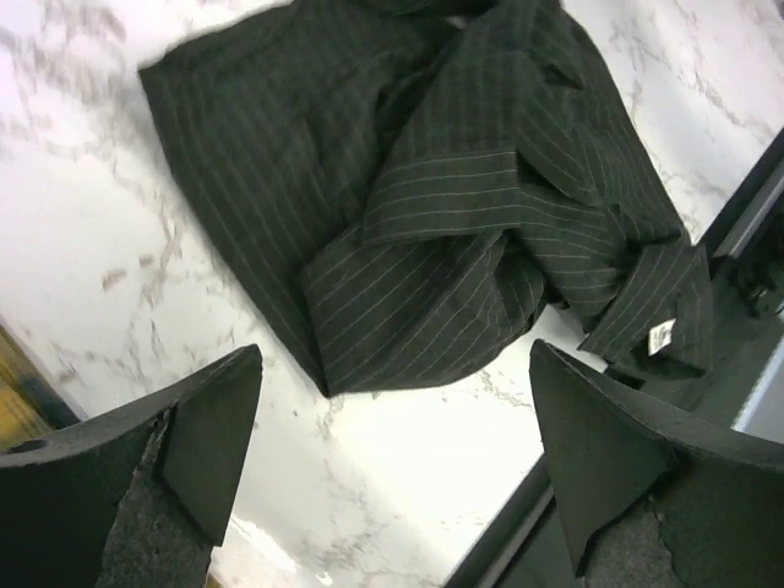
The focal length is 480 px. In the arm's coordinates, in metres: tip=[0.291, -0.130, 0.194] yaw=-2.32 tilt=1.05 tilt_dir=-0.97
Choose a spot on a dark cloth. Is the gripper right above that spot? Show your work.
Dark cloth: pixel (398, 178)
Where the gripper would land: (300, 357)
Error right in the picture ≈ 0.052 m
Error up in the picture ≈ 0.113 m
Picture right, in the arm's axes = (cos(yaw), sin(yaw)) = (cos(-2.32), sin(-2.32)) = (-0.681, -0.732)
Picture up, in the arm's axes = (-sin(yaw), cos(yaw)) = (0.732, -0.681)
Move = error right × picture right + error up × picture up = 0.052 × (-0.681, -0.732) + 0.113 × (0.732, -0.681) = (0.047, -0.115) m
New position = tip + move = (0.291, -0.130) + (0.047, -0.115) = (0.338, -0.245) m
Length of the move = √(0.047² + (-0.115)²) = 0.124 m
Lined up (within 0.02 m)? 0.124 ≥ 0.02, so no
